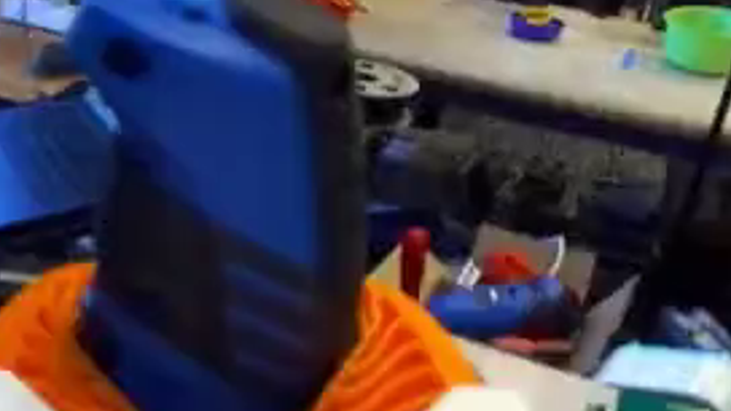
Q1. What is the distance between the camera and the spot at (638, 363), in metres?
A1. 0.975 metres

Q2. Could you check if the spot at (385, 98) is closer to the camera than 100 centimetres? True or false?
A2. false

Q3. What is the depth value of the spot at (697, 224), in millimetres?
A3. 2483 millimetres

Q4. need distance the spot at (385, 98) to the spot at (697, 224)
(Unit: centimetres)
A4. 109.4 centimetres

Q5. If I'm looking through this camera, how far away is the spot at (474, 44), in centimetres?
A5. 239.5 centimetres

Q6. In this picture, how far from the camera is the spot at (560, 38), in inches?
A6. 101.9 inches

